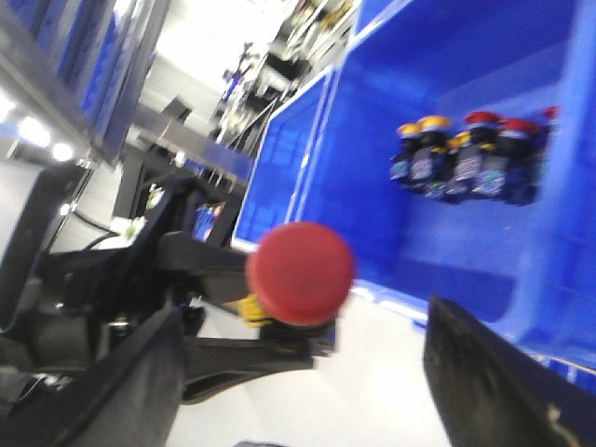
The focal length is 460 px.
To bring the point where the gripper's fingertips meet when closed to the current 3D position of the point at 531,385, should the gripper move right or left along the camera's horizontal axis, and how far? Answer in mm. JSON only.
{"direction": "right", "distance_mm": 35}

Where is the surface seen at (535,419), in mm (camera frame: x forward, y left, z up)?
(66, -35, -30)

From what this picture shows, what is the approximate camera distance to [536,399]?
0.232 feet

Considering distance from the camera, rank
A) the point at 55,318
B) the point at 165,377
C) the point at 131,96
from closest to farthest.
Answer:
1. the point at 165,377
2. the point at 55,318
3. the point at 131,96

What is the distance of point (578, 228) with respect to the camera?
238 millimetres

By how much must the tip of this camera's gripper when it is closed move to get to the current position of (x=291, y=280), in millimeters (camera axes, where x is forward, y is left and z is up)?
(39, 4, 9)

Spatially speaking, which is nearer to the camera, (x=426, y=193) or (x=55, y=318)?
(x=55, y=318)

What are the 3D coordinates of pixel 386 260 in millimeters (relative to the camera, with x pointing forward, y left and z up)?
(666, -132, -69)

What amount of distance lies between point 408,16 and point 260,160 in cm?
62.1

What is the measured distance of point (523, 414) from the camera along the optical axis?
0.229 feet

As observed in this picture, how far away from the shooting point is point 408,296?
32.9 centimetres

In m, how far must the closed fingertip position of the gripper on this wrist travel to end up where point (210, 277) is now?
0.12

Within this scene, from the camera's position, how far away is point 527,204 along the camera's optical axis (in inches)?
18.55

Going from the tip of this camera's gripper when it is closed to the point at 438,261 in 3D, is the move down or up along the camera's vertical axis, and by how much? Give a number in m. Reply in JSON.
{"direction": "down", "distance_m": 0.029}

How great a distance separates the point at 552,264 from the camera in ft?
0.77

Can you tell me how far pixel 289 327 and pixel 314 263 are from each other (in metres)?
0.05

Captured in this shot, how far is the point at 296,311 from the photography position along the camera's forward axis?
151mm

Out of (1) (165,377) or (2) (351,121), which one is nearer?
(1) (165,377)

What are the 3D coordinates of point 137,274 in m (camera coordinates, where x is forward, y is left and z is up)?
(0.226, 0.077, -0.030)

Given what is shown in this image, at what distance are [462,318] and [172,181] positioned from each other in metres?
0.20

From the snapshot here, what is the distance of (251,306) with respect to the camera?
193 millimetres

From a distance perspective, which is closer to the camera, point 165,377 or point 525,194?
point 165,377

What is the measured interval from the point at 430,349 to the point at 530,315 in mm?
149

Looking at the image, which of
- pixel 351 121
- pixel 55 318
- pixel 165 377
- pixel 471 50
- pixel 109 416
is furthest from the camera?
pixel 351 121

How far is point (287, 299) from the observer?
0.500 feet

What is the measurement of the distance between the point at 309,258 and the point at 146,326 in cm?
7.0

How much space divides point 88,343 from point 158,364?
0.13 meters
